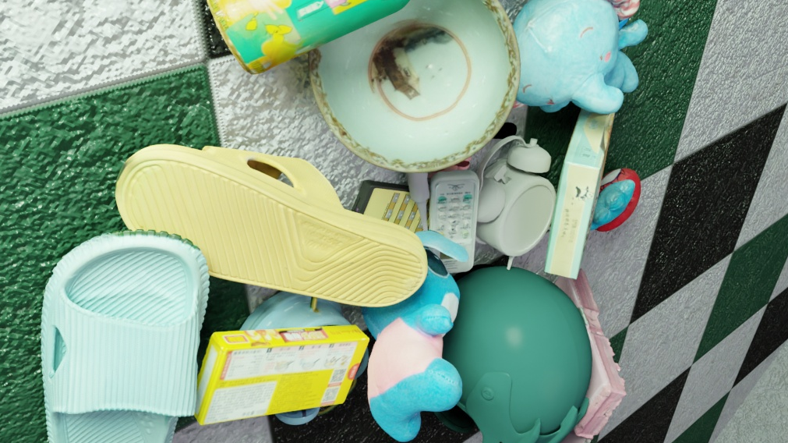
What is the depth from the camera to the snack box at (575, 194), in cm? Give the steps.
Opposite edges: (593, 113), (560, 276)
Real size across the view ≈ 19.0 cm
Apparent size = √((593 - 560)² + (276 - 113)²) = 166 px
Focal length ≈ 720 px
Depth = focal length · real size / apparent size = 720 · 19.0 / 166 = 82.4 cm
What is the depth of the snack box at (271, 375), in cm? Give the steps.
Opposite edges: (198, 378), (357, 370)
Real size across the view ≈ 14.0 cm
Apparent size = √((357 - 198)² + (378 - 370)²) = 159 px
Depth = focal length · real size / apparent size = 720 · 14.0 / 159 = 63.4 cm
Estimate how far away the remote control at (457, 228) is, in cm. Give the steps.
Opposite edges: (457, 169), (449, 273)
Real size across the view ≈ 11.0 cm
Apparent size = √((457 - 449)² + (273 - 169)²) = 104 px
Depth = focal length · real size / apparent size = 720 · 11.0 / 104 = 76.2 cm
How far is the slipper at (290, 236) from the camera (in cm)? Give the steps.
Opposite edges: (116, 189), (424, 252)
Real size across the view ≈ 25.7 cm
Apparent size = √((424 - 116)² + (252 - 189)²) = 314 px
Depth = focal length · real size / apparent size = 720 · 25.7 / 314 = 58.9 cm
